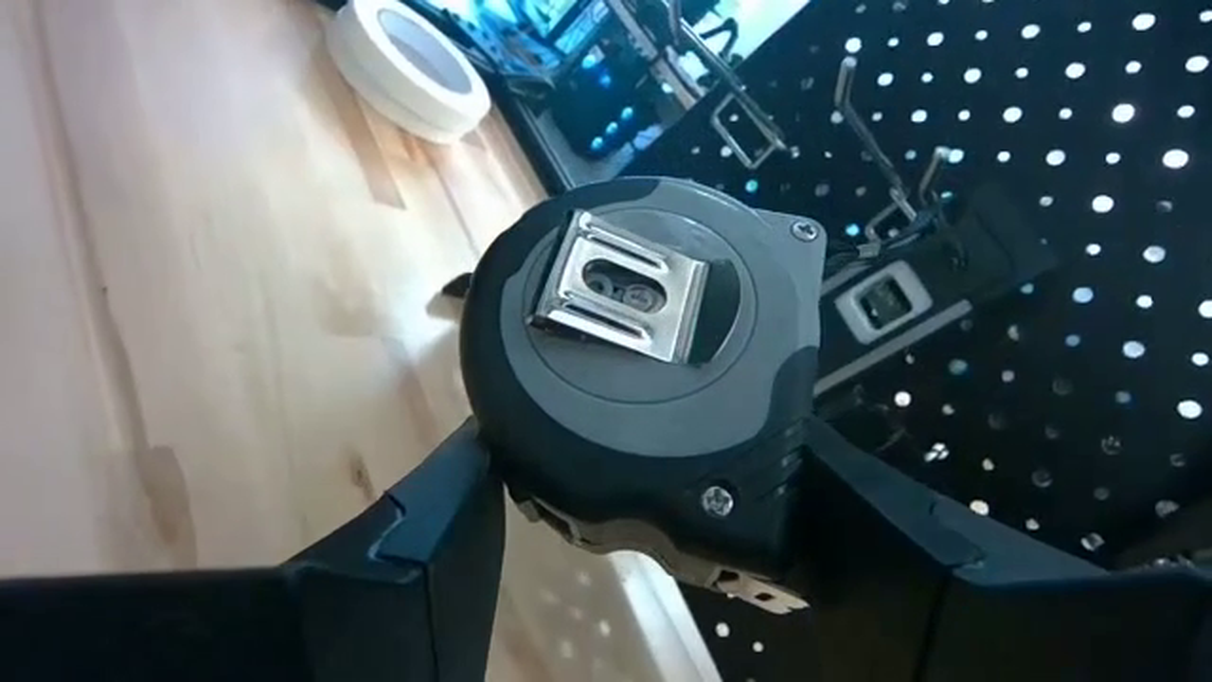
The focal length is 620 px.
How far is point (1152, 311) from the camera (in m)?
0.22
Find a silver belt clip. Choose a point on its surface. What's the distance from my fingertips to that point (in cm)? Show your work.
Where the fingertips would meet: pixel (662, 440), depth ≈ 10.9 cm
Silver belt clip: pixel (625, 285), depth ≈ 9.5 cm
Forward = object depth - fingertip depth = 9.5 - 10.9 = -1.4 cm
Right of the fingertips ≈ -0.7 cm
Down from the fingertips ≈ -2.6 cm
Straight-line distance = √(forward² + right² + down²) = √((-1.4)² + (-0.7)² + (-2.6)²) = 3.0 cm
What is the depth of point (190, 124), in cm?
28.1
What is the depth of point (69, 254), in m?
0.20
